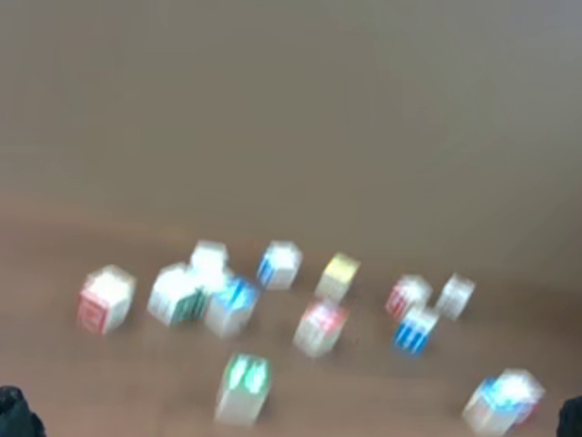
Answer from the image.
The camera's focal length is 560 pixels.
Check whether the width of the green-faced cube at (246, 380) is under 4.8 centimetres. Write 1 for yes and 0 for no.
1
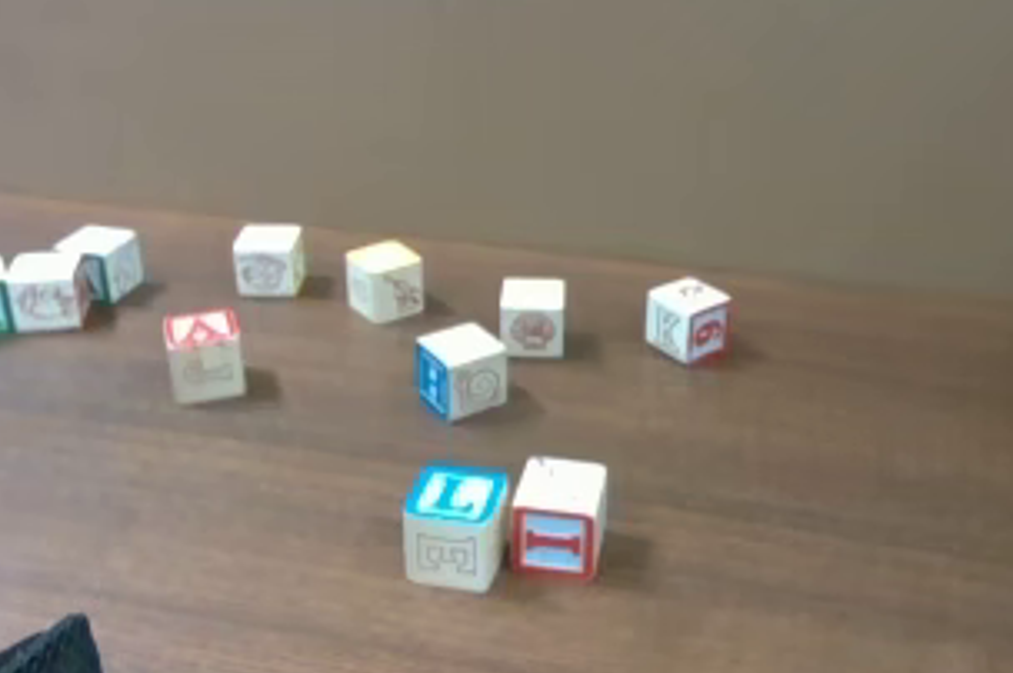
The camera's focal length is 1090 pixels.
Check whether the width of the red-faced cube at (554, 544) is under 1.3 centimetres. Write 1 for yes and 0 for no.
0
